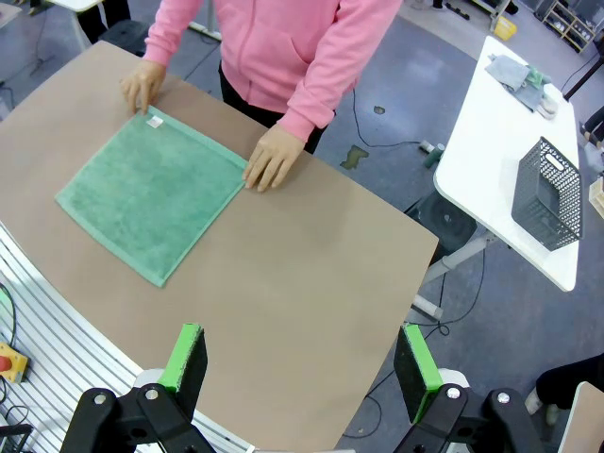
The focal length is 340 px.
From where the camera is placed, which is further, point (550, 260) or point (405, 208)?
point (405, 208)

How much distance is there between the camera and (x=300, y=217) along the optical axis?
2.404ft

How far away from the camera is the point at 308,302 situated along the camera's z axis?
663 mm

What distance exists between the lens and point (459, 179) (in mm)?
879

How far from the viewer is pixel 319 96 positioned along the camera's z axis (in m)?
0.663

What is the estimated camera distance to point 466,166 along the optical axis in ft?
2.976

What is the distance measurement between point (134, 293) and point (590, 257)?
3.070 meters

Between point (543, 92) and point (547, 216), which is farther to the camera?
point (543, 92)

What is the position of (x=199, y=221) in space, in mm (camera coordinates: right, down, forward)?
(-216, -27, 685)

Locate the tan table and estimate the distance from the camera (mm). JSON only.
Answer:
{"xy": [311, 284], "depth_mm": 680}

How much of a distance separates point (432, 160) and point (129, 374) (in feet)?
6.422

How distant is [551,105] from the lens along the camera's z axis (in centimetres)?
115.2

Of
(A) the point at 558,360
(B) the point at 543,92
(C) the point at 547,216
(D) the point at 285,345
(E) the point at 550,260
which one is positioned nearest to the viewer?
(D) the point at 285,345

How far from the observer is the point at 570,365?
128.2 cm

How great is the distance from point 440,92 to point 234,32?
7.280 ft

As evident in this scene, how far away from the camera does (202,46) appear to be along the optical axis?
7.014ft

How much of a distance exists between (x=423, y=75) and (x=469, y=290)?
5.719 ft

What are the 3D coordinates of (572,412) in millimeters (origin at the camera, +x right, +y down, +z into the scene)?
(921, 612, 787)
